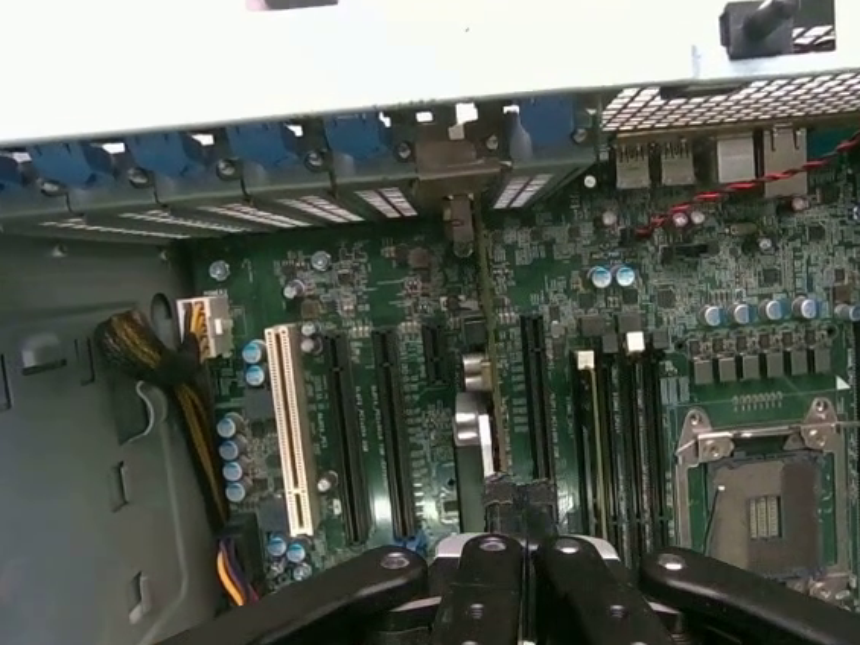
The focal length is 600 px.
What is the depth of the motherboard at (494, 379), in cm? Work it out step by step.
Actual size: about 27.6 cm
Endpoints: (213, 386), (857, 372)
Apparent size = sqrt((857 - 213)^2 + (386 - 372)^2) = 644 px
Distance = focal length * actual size / apparent size = 600 * 27.6 / 644 = 25.7 cm
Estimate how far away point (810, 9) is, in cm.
9.9
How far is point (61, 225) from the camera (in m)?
0.156
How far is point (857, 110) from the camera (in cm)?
21.3
